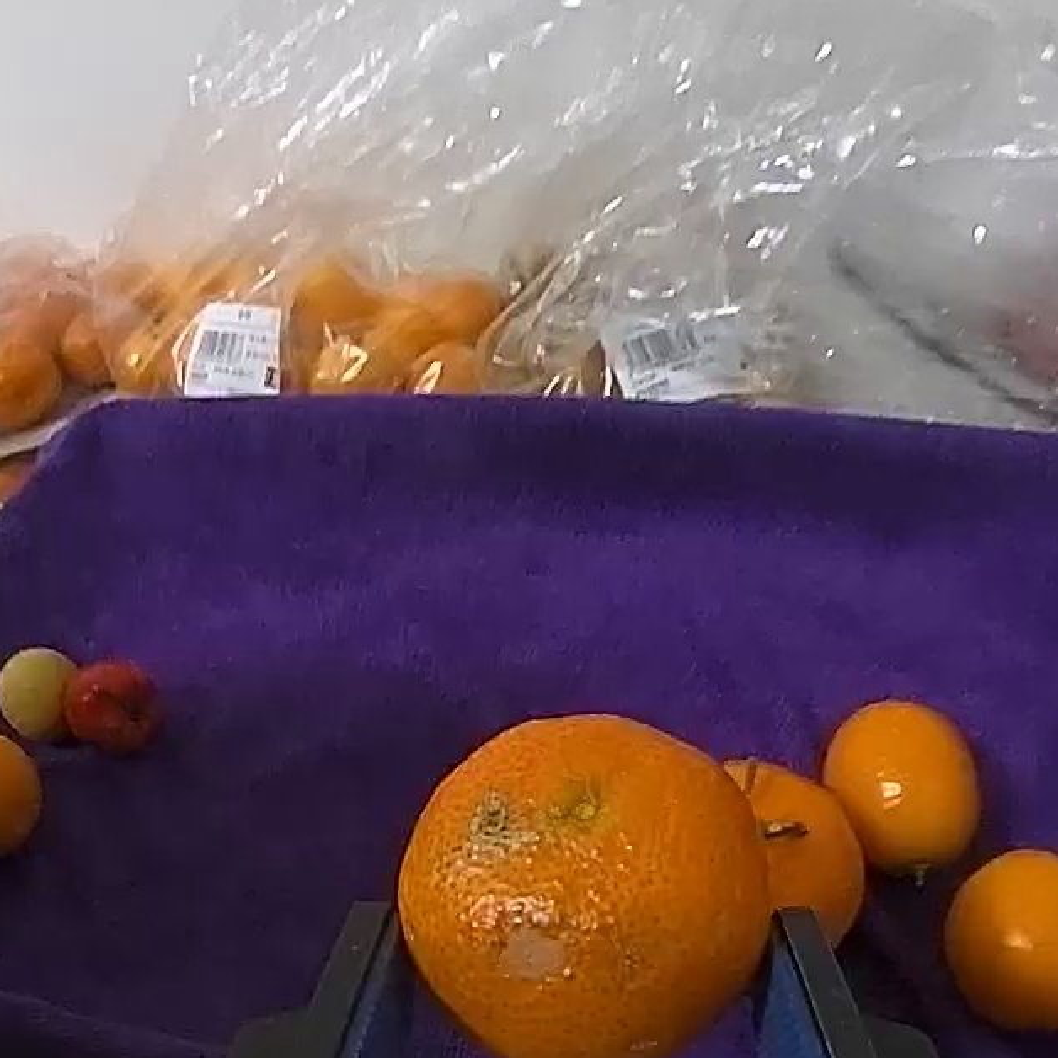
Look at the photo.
Q: If this image were shown on a transparent display and viewed from its front, is the oval orange fruit at 811,844 to the left or right of the large orange at 585,875?
A: Right.
Q: If the camera fired its flash, would the oval orange fruit at 811,844 catch more of that light than the large orange at 585,875?
A: No.
Q: With x set to the oval orange fruit at 811,844's center column, would img[:, x:] contain the large orange at 585,875's center?
A: No.
